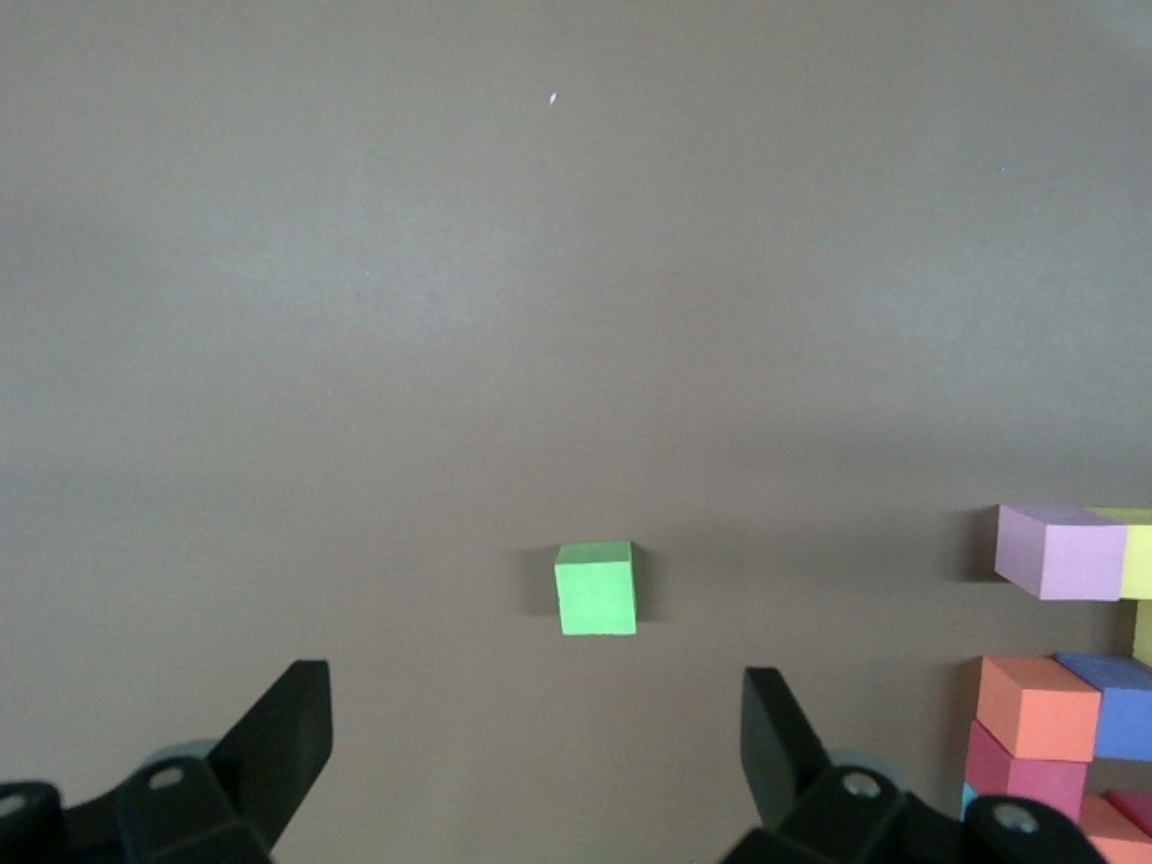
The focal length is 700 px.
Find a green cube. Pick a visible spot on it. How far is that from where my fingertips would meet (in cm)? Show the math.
Where the fingertips would meet: pixel (537, 703), depth ≈ 16.4 cm
Green cube: pixel (594, 591), depth ≈ 54.9 cm
Ahead = object depth - fingertip depth = 54.9 - 16.4 = 38.5 cm
Right of the fingertips ≈ 2.1 cm
Down from the fingertips ≈ 5.7 cm
Straight-line distance = sqrt(ahead^2 + right^2 + down^2) = sqrt(38.5^2 + 2.1^2 + 5.7^2) = 39.0 cm
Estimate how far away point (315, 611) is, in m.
0.629
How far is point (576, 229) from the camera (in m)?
0.570
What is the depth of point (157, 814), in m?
0.097
